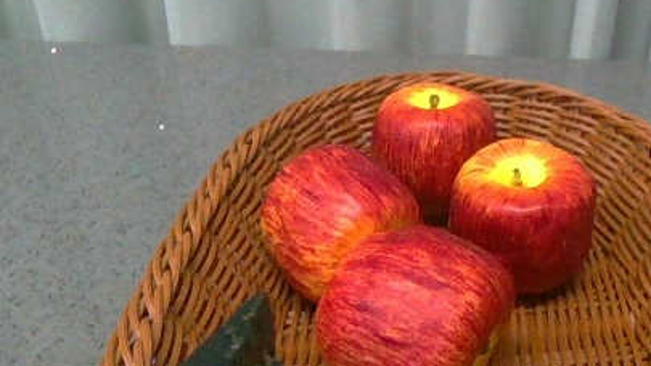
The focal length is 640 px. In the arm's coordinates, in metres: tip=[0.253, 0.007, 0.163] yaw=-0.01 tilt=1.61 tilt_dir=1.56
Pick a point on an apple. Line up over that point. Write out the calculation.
Apple: at (413, 313)
Where the gripper would land: below the image
Error right in the image: about -0.005 m
Error up in the image: about 0.088 m
Image right, in the arm's axes = (cos(yaw), sin(yaw)) = (cos(-0.01), sin(-0.01)) = (1.000, -0.010)
Image up, in the arm's axes = (-sin(yaw), cos(yaw)) = (0.010, 1.000)
Move = error right * image right + error up * image up = -0.005 * (1.000, -0.010) + 0.088 * (0.010, 1.000) = (-0.004, 0.088) m
New position = tip + move = (0.253, 0.007) + (-0.004, 0.088) = (0.249, 0.095) m
Length of the move = sqrt((-0.004)^2 + 0.088^2) = 0.088 m
Lined up to begin with (within 0.02 m)? 0.088 >= 0.02, so no
